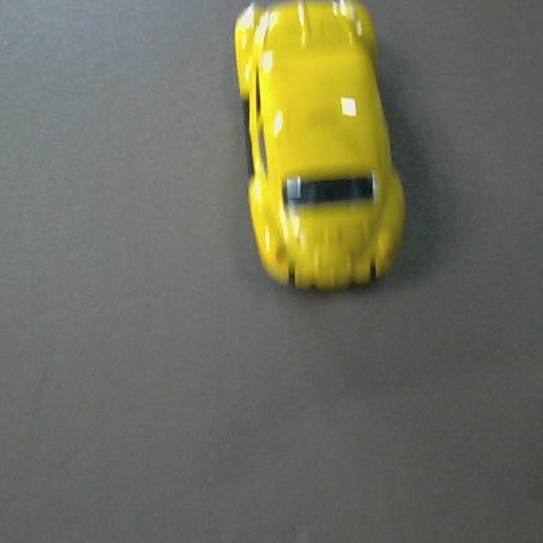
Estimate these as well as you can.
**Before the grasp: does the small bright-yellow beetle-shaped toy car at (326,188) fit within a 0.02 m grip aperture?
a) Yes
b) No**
b)

